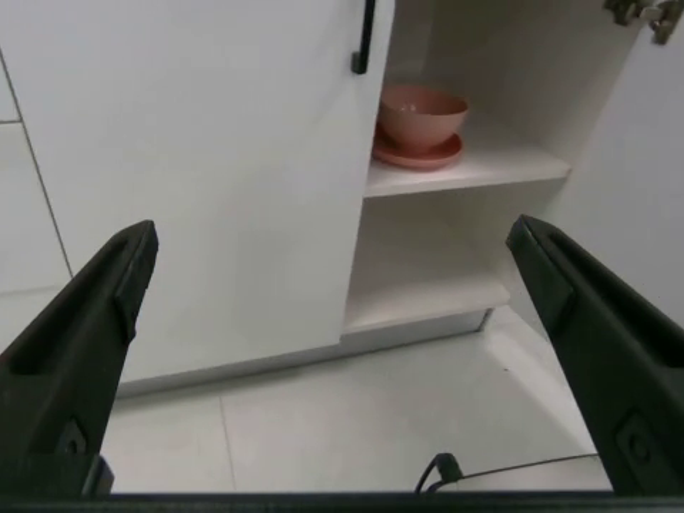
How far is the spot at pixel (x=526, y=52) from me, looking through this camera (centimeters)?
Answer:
80.4
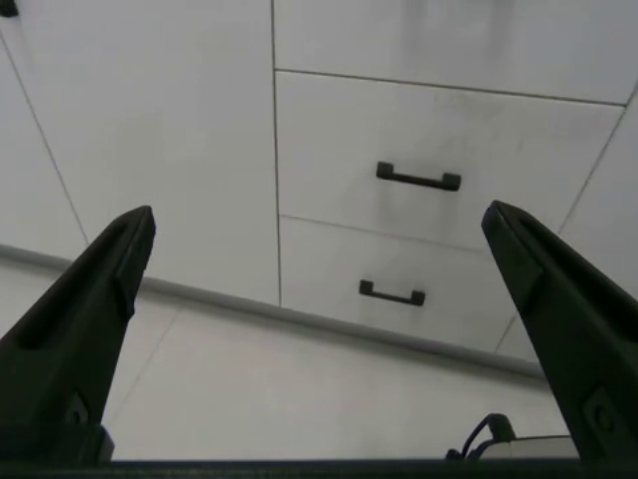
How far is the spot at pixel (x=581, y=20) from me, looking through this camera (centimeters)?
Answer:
39.3
